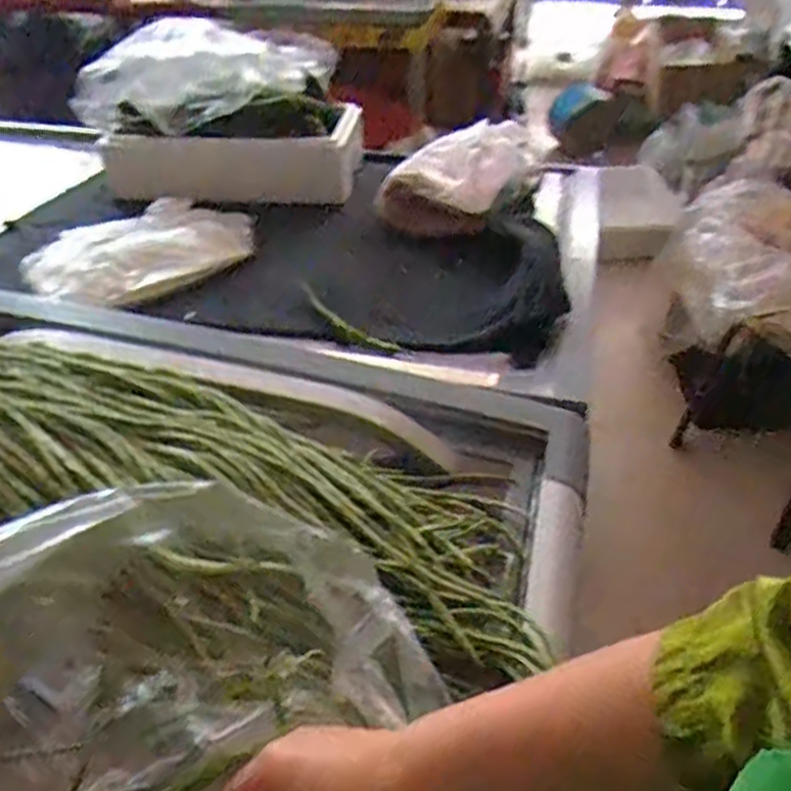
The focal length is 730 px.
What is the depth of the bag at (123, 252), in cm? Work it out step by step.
Edge pixels: (35, 291), (251, 217)
Physical size ≈ 32.7 cm
Size in pixels = √((251 - 35)² + (291 - 217)²) = 228 px
Distance from the camera = focal length · physical size / size in pixels = 730 · 32.7 / 228 = 104.7 cm
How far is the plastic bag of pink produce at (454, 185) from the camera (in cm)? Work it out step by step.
Edge pixels: (391, 226), (525, 128)
Physical size ≈ 26.5 cm
Size in pixels = √((525 - 391)² + (226 - 128)²) = 166 px
Distance from the camera = focal length · physical size / size in pixels = 730 · 26.5 / 166 = 116.5 cm
